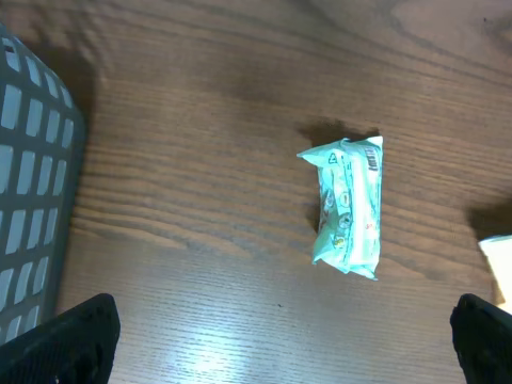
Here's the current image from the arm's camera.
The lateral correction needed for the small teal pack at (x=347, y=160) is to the right.
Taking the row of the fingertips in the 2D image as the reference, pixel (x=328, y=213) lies above it.
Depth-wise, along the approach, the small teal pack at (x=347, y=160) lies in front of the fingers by 19.3cm.
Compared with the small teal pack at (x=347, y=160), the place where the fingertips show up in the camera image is lower.
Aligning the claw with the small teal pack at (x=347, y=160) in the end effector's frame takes 5.3cm right and 2.8cm down.
